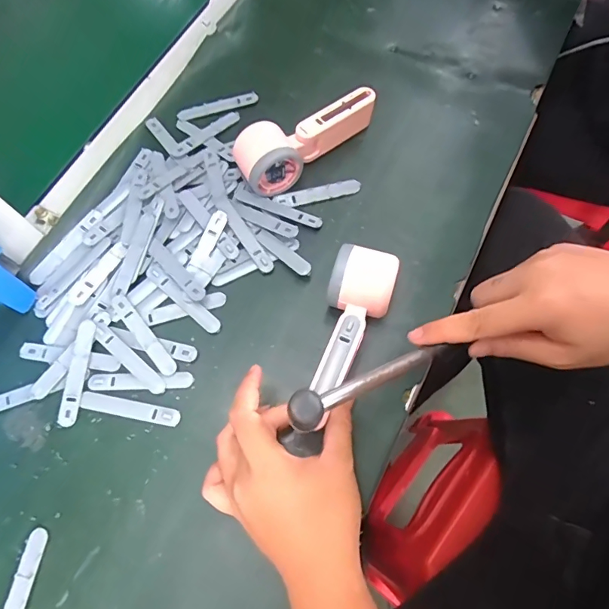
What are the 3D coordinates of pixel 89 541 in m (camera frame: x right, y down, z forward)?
(-0.176, 0.194, 0.362)

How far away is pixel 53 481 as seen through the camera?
0.379m

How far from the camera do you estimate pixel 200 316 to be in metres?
0.423

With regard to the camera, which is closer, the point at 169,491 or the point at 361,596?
the point at 361,596

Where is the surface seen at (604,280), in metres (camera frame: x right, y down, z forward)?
(0.199, -0.016, 0.295)

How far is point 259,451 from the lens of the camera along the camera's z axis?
1.001 ft

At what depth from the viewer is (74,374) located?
1.326 feet

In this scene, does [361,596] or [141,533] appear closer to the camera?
[361,596]

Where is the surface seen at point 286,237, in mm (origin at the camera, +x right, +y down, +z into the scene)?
(-18, -67, 440)

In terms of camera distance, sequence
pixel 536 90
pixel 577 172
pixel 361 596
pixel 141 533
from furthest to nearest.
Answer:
pixel 577 172 → pixel 536 90 → pixel 141 533 → pixel 361 596

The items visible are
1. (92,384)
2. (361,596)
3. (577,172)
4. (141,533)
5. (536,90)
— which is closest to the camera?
(361,596)

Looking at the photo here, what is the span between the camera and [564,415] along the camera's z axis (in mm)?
476

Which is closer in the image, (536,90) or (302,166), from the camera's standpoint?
(302,166)

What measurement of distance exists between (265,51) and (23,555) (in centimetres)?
56.4

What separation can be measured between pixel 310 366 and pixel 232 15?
1.505ft

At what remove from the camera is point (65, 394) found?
1.309ft

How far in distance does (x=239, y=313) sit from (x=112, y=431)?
0.503ft

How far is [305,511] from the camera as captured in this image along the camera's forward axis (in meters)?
0.299

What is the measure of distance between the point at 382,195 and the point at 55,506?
421 millimetres

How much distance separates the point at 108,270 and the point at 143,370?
109 millimetres

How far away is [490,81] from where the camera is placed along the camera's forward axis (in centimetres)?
51.8

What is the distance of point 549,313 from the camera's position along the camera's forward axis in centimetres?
29.3

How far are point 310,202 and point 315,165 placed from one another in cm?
4.4
